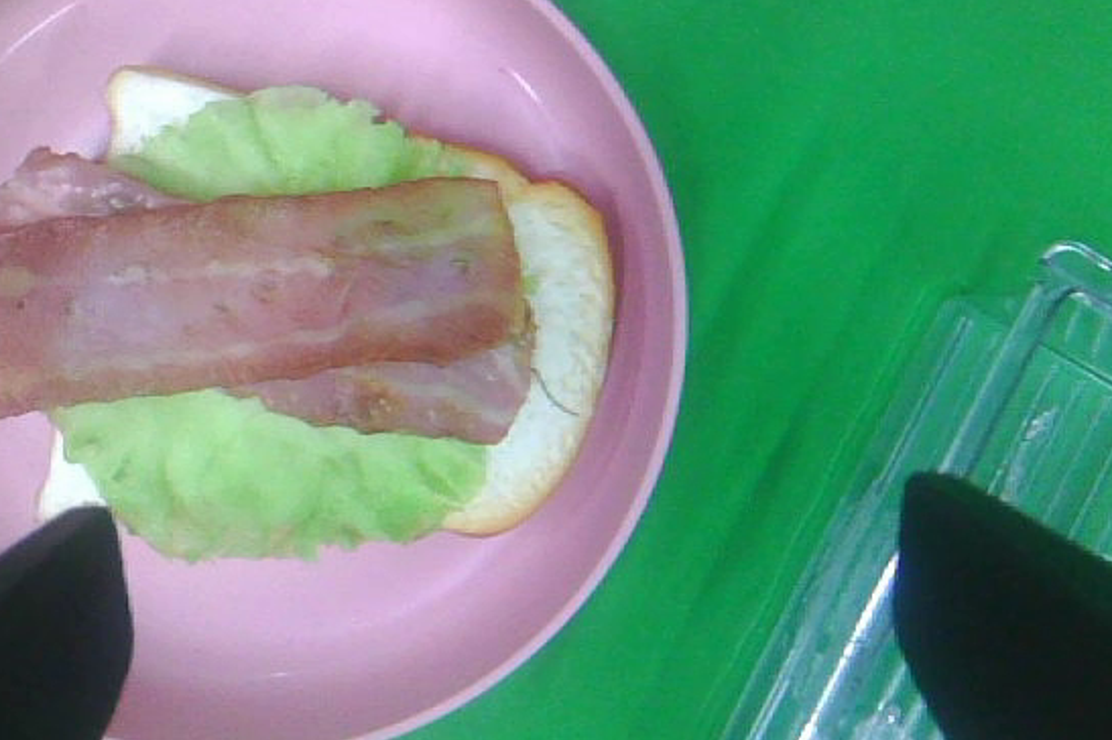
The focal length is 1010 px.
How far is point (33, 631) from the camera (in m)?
0.097
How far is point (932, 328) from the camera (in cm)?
30.8
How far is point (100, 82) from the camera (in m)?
0.248
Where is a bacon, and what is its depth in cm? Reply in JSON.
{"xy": [228, 291], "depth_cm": 23.5}
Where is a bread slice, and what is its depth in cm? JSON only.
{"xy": [553, 222], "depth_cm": 25.9}
